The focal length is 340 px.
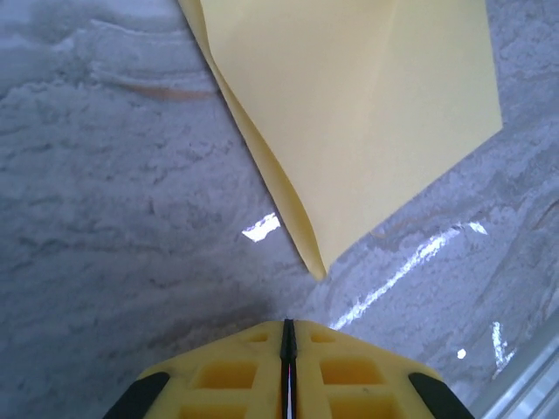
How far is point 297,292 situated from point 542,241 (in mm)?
135

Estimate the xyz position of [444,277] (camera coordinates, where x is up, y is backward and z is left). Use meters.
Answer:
(-0.026, -0.131, -0.062)

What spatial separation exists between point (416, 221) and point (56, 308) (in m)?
0.105

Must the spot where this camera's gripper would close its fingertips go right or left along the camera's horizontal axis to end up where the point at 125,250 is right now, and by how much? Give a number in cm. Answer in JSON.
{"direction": "left", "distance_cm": 3.6}

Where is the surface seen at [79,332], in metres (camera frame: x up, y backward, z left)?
(-0.027, -0.074, 0.045)

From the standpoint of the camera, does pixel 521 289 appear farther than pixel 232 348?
Yes

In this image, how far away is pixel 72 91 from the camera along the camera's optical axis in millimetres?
64

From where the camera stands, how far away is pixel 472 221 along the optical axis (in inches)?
5.20

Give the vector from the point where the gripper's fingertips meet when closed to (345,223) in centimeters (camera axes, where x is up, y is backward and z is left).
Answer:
(3.1, -1.0, -1.7)

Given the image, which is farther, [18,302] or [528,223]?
[528,223]

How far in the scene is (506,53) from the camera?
12.0cm

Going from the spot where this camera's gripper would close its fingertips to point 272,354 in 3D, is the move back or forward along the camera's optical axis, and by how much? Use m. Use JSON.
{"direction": "back", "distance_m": 0.024}

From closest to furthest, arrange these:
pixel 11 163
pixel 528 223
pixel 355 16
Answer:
pixel 11 163
pixel 355 16
pixel 528 223

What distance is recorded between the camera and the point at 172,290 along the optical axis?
0.269ft

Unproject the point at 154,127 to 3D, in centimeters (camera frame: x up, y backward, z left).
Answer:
(1.8, -7.2, 2.7)

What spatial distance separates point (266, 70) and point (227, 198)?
32mm

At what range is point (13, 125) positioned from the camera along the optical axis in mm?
61

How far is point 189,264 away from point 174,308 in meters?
0.012

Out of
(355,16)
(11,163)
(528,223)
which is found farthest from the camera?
(528,223)

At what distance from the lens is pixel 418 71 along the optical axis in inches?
4.05

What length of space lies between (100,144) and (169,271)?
32mm

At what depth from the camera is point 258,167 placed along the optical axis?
0.280ft

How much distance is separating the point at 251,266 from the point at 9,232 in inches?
2.05

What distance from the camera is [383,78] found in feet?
0.320

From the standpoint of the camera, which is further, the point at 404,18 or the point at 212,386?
the point at 404,18

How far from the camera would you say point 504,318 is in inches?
6.31

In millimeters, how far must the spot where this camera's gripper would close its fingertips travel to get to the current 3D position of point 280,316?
8
